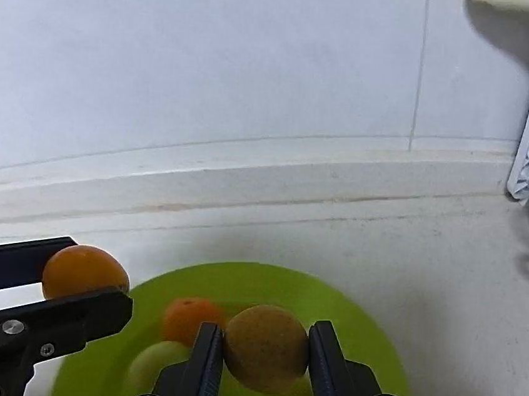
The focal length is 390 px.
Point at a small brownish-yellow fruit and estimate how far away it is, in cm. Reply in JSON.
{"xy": [264, 350], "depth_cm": 10.9}
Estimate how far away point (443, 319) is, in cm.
26.3
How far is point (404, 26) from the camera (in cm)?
28.1
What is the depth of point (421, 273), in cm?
30.0
